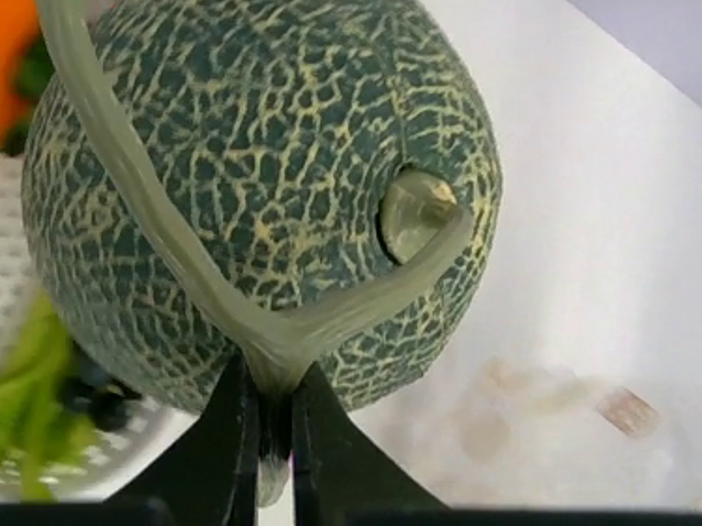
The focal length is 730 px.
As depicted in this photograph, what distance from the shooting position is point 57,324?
0.341 m

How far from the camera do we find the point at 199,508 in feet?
0.254

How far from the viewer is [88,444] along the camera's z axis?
0.326 metres

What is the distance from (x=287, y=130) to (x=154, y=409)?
23.9 centimetres

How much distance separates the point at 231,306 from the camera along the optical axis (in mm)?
129

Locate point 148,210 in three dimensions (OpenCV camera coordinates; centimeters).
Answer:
(-3.7, -1.0, 13.1)

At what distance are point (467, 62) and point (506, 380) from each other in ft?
0.818

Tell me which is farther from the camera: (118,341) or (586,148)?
(586,148)

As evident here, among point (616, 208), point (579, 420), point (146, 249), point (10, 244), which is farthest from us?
point (616, 208)

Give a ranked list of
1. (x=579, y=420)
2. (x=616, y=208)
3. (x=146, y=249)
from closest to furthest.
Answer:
(x=146, y=249)
(x=579, y=420)
(x=616, y=208)

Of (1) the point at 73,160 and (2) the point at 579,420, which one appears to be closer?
(1) the point at 73,160

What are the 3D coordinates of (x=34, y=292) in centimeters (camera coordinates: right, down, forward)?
(-16.9, 1.6, 37.6)

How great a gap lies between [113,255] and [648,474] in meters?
0.639

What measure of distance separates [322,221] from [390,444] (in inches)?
2.22

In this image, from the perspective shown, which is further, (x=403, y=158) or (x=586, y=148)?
(x=586, y=148)

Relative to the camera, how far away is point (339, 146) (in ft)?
0.467

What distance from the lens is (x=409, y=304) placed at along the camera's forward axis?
153 millimetres

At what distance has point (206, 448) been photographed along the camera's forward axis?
0.096 meters

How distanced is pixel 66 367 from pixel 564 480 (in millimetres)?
429

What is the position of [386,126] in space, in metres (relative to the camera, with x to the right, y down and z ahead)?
(0.007, -0.027, 0.146)

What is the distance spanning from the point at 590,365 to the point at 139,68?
22.15 inches

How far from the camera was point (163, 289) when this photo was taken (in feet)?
0.455

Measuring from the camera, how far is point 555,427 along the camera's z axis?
60.2 centimetres
